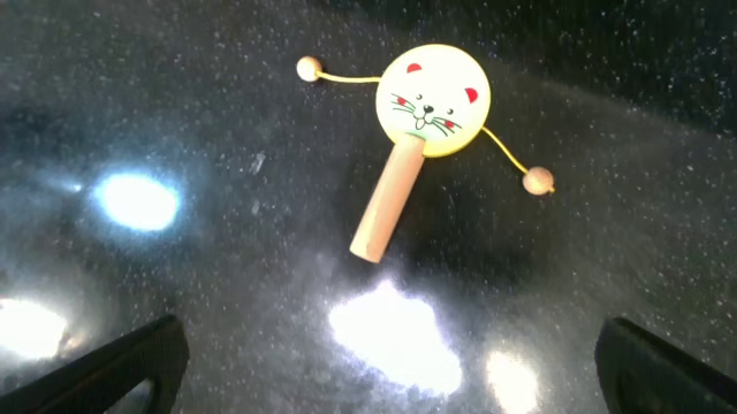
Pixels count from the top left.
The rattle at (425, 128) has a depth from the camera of 0.163 meters.
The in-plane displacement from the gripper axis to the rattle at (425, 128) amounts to 0.024 meters right and 0.028 meters up.
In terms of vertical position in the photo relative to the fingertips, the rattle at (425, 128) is further up.
